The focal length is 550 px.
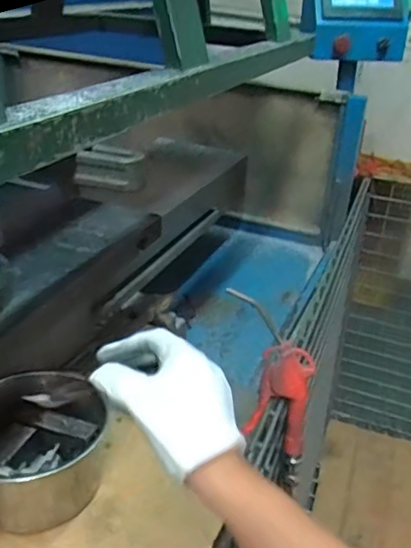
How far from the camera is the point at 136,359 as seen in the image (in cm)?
40.3

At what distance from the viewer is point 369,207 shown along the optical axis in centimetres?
126.8

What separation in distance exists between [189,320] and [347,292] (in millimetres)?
491

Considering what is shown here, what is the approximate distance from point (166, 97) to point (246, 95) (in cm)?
82.8

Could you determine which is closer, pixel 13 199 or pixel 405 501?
pixel 13 199

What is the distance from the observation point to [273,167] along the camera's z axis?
4.396 ft

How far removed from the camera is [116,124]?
0.479 meters

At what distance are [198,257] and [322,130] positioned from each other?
413 mm

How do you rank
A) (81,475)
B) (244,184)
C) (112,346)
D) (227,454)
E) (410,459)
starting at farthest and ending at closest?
(410,459) > (244,184) > (81,475) > (112,346) > (227,454)

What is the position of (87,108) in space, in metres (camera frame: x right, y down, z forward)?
(-0.093, -0.130, 0.434)

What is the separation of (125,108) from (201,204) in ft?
2.098

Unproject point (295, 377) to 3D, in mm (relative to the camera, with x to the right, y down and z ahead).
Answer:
(100, 115, 608)

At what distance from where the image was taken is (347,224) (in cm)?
128.5

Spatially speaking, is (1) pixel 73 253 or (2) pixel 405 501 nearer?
(1) pixel 73 253

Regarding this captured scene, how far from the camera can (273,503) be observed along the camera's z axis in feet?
1.190

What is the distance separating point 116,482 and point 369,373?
1.120 metres

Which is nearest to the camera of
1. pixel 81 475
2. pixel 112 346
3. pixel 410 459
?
pixel 112 346

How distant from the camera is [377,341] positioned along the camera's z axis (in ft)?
4.982

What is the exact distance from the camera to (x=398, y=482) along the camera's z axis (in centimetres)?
145.7

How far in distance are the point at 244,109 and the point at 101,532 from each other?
103.6 cm

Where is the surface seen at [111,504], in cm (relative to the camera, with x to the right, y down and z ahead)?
(-9.8, 24.1, 58.1)

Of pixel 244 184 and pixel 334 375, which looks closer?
pixel 244 184

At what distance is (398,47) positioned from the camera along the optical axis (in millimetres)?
1219
